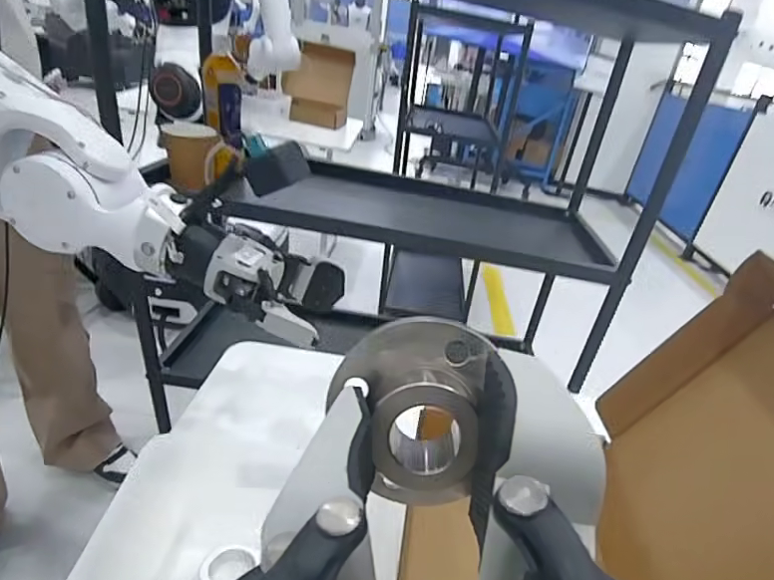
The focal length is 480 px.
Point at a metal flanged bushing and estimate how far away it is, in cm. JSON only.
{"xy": [421, 371], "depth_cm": 12.7}
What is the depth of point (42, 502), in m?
0.967
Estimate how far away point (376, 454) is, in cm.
12.7
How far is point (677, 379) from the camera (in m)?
0.451
